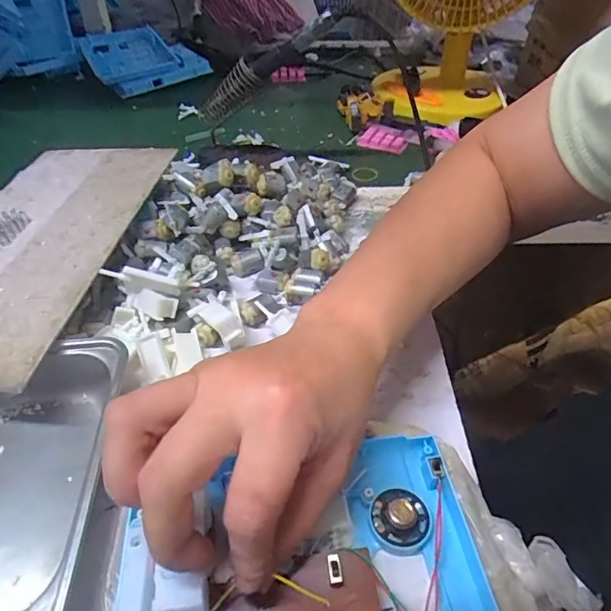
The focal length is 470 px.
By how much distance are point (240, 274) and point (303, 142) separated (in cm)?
30.3

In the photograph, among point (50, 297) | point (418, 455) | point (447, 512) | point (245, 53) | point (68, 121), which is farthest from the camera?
point (245, 53)

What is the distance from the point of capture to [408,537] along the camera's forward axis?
0.750 ft

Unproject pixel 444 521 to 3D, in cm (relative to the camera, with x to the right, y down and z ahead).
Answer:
(6.9, 10.6, 23.3)

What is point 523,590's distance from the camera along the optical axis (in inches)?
8.75

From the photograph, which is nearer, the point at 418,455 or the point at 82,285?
the point at 418,455

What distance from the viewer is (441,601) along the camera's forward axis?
0.21 m

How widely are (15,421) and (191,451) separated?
0.21 meters

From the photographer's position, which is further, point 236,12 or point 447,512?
point 236,12

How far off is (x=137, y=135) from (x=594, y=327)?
72.7 centimetres

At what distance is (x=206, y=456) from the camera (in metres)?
0.17

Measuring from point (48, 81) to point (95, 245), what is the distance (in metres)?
0.58

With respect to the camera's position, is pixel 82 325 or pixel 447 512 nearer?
pixel 447 512

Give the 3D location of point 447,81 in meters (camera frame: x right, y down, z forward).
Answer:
(0.210, -0.330, 0.696)

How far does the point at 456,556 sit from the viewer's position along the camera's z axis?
0.22 metres

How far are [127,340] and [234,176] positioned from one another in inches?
7.49

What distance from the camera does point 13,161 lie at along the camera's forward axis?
657mm

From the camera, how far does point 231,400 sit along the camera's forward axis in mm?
183

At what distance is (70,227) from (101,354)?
13.7 cm

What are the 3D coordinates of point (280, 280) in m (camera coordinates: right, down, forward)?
(-0.021, -0.021, 0.399)

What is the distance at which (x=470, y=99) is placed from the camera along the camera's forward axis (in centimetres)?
66.6

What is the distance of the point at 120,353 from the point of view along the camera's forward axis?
31.0 centimetres

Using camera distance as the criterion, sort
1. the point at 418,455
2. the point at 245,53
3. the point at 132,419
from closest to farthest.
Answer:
the point at 132,419, the point at 418,455, the point at 245,53
